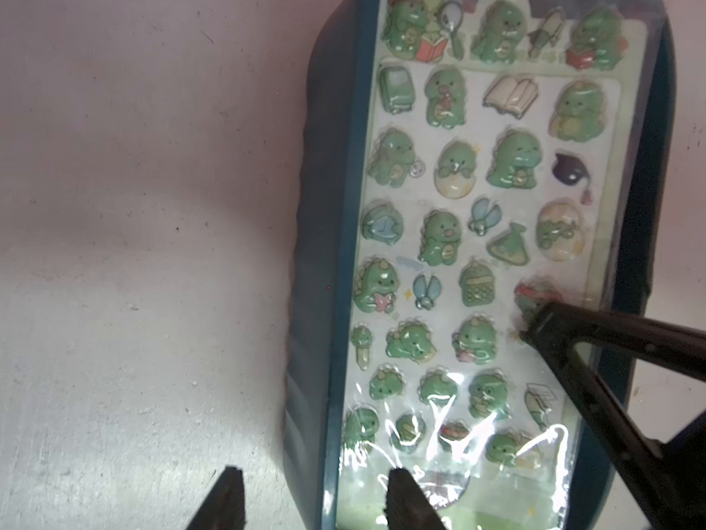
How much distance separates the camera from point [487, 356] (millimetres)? ~165 millimetres
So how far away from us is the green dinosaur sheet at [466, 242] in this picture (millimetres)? ~159 millimetres
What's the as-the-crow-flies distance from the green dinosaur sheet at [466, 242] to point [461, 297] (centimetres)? ~2.0 centimetres
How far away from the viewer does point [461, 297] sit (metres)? ~0.162 metres
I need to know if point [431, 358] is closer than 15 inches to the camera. yes
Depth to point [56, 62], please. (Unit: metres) ~0.118 metres
